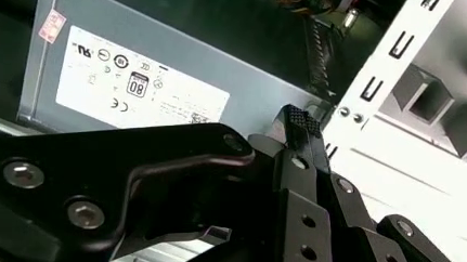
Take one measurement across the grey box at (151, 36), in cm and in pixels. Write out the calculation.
Physical span ≈ 16.6 cm
Endpoints: (33, 34), (317, 40)
Apparent span = √((317 - 33)² + (40 - 34)²) = 284 px
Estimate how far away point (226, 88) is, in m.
0.20
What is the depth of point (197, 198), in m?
0.11
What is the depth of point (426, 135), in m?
0.39
